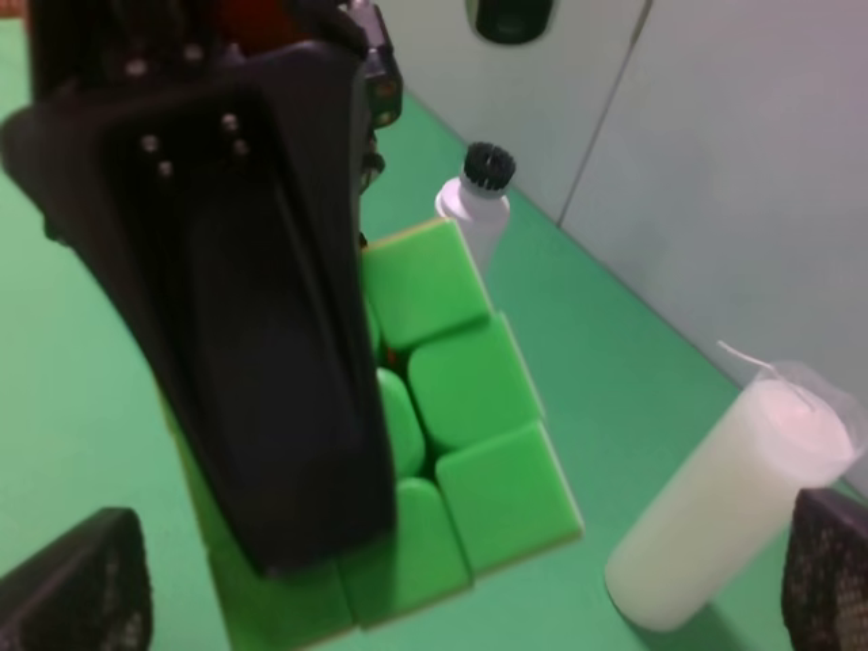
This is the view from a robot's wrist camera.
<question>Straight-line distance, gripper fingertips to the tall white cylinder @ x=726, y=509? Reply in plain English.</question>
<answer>25.1 cm, roughly.</answer>
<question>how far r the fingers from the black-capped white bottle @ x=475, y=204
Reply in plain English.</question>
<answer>The fingertips are 32.0 cm from the black-capped white bottle @ x=475, y=204.</answer>
